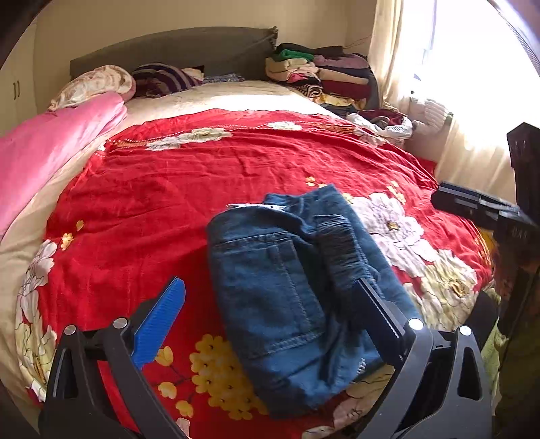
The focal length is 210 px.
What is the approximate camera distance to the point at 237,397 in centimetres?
12.6

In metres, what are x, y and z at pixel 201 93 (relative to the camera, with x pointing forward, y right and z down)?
(1.043, -0.407, -0.791)

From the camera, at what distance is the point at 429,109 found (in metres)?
1.092

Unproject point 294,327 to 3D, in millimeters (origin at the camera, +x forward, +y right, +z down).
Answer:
(136, 19, 76)

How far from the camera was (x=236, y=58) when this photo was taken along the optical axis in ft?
4.935

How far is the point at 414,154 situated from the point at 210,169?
1.692m

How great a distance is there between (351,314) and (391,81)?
1947mm

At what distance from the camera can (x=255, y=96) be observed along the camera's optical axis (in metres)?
0.941

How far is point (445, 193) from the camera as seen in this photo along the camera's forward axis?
122mm

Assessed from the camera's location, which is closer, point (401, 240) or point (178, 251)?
point (178, 251)

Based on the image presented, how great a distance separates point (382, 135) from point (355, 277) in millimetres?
1515

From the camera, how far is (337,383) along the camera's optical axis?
110 mm

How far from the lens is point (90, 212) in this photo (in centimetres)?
23.5

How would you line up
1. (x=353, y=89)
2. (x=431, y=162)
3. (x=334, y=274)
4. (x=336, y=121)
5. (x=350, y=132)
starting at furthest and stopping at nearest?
(x=353, y=89) > (x=431, y=162) > (x=336, y=121) > (x=350, y=132) > (x=334, y=274)

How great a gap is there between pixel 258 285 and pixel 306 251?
5.1 cm

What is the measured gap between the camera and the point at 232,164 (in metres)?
0.354

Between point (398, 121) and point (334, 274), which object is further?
point (398, 121)
